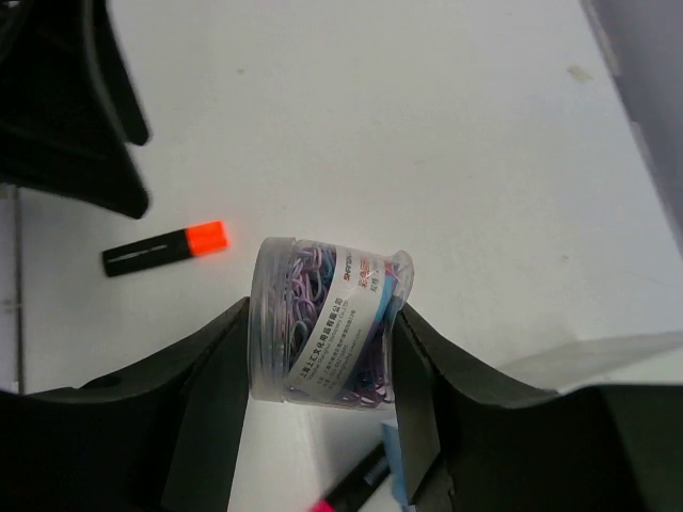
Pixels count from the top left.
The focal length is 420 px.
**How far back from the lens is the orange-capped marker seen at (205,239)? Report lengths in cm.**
37.1

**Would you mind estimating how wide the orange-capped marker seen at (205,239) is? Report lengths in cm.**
2.6

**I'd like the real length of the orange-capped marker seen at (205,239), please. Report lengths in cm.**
10.3

